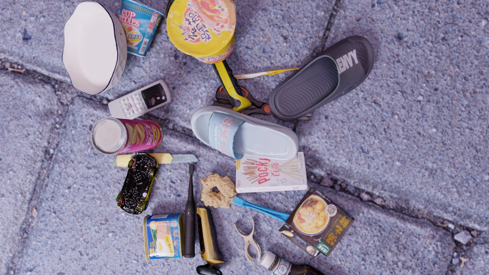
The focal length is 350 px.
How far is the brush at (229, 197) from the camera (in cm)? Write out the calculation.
Edges: (201, 195), (289, 214)
True size across the line of sight ≈ 20.8 cm
Size in the image = √((289 - 201)² + (214 - 195)²) = 90 px
Distance = focal length · true size / size in the image = 350 · 20.8 / 90 = 80.9 cm
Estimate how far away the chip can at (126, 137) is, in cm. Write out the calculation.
Edges: (90, 135), (163, 135)
True size across the line of sight ≈ 15.1 cm
Size in the image = 163 - 90 = 73 px
Distance = focal length · true size / size in the image = 350 · 15.1 / 73 = 72.4 cm
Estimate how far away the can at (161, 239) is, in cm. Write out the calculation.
Edges: (163, 214), (163, 258)
True size across the line of sight ≈ 10.2 cm
Size in the image = 258 - 214 = 44 px
Distance = focal length · true size / size in the image = 350 · 10.2 / 44 = 81.1 cm
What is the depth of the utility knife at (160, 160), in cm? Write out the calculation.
Edges: (113, 161), (196, 157)
True size across the line of sight ≈ 19.7 cm
Size in the image = √((196 - 113)² + (161 - 157)²) = 83 px
Distance = focal length · true size / size in the image = 350 · 19.7 / 83 = 83.1 cm
